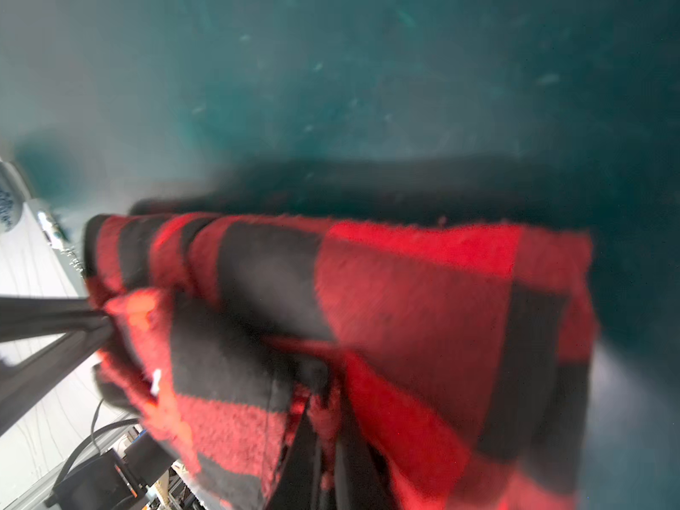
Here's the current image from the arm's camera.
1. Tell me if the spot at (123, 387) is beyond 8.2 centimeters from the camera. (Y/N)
Y
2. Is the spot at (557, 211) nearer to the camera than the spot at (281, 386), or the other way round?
The spot at (557, 211) is nearer.
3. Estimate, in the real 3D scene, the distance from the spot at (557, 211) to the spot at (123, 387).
I'd say 21.8 centimeters.
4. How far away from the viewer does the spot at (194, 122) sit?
The spot at (194, 122) sits about 10.6 centimeters away.
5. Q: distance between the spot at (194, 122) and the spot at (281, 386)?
Roughly 9.6 centimeters.
